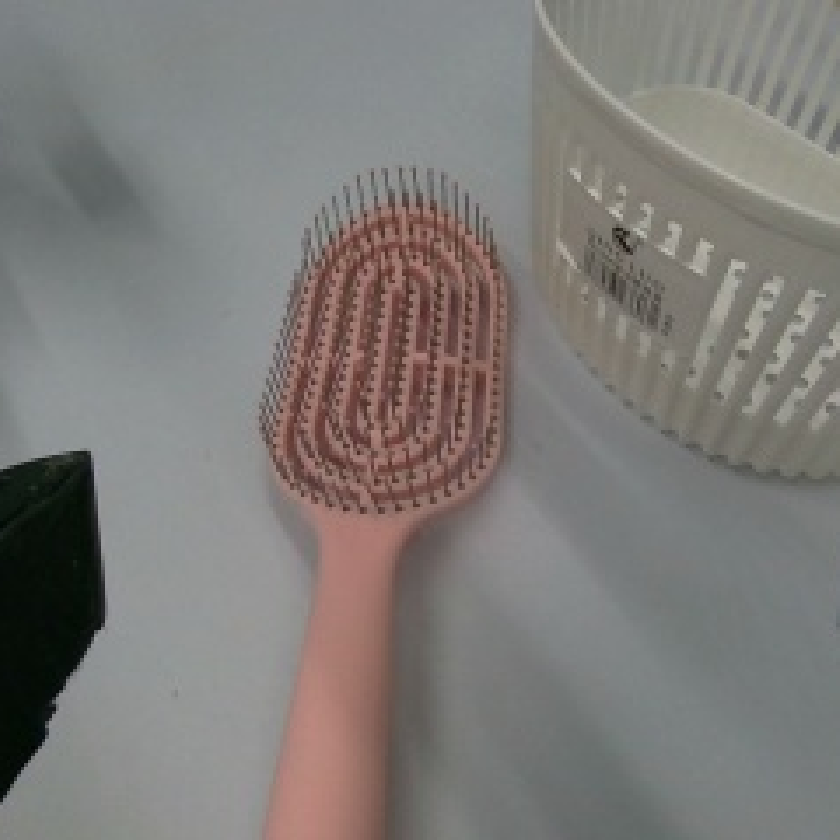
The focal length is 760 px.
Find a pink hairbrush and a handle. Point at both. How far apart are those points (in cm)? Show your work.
Pink hairbrush: at (383, 411), depth ≈ 23.2 cm
Handle: at (330, 782), depth ≈ 16.7 cm
Difference in the image plane ≈ 8.3 cm
Depth difference = 23.2 - 16.7 = 6.5 cm
Straight-line distance = √(difference in the image plane² + depth difference²) = √(8.3² + 6.5²) = 10.5 cm
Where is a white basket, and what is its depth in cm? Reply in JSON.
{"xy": [733, 127], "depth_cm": 27.2}
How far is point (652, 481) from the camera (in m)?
0.225
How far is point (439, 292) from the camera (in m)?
0.255
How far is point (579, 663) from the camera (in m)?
0.201
